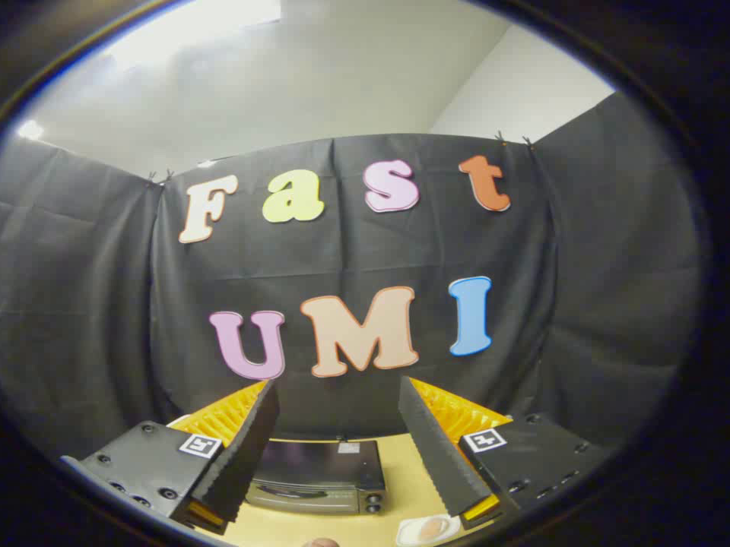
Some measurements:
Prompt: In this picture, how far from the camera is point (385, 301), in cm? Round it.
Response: Roughly 76 cm.

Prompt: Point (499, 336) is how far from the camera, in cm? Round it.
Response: The camera is 76 cm from point (499, 336).

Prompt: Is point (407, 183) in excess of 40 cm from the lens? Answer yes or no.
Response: Yes

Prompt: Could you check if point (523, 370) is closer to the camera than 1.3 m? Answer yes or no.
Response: Yes

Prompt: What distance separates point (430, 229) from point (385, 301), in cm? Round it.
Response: The distance is about 31 cm.

